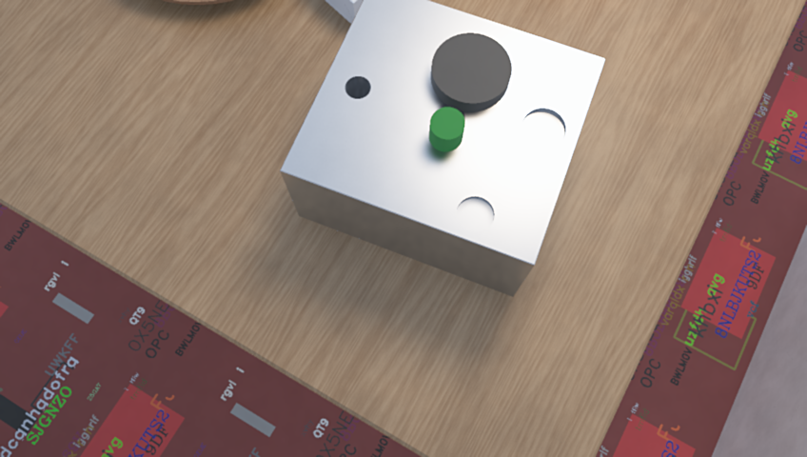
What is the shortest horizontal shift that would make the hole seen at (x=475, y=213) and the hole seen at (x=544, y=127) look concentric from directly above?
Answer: About 7.0cm.
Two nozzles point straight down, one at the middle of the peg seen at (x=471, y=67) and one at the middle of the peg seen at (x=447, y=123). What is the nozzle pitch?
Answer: About 4.3cm.
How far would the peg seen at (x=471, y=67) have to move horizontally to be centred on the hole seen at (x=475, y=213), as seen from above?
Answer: About 8.9cm.
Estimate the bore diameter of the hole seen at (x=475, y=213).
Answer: About 2.2cm.
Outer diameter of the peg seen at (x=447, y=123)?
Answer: About 2.1cm.
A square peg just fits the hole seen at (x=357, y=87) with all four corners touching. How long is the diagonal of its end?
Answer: About 1.6cm.
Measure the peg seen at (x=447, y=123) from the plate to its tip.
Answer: About 1.7cm.
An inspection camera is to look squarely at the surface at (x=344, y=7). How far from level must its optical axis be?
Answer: About 0°.
